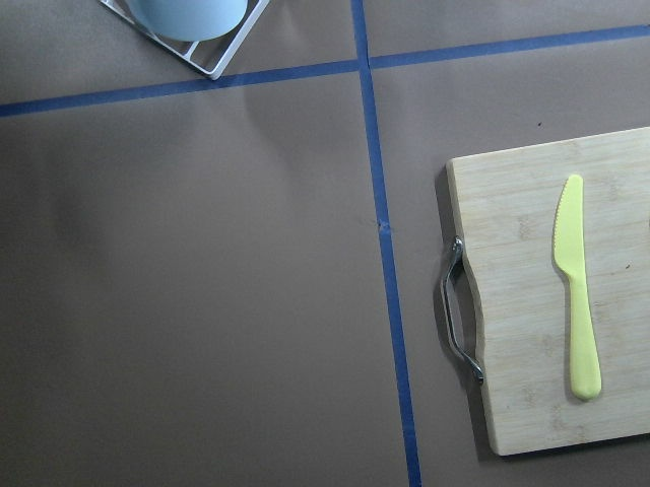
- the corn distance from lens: Corn not visible.
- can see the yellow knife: Yep.
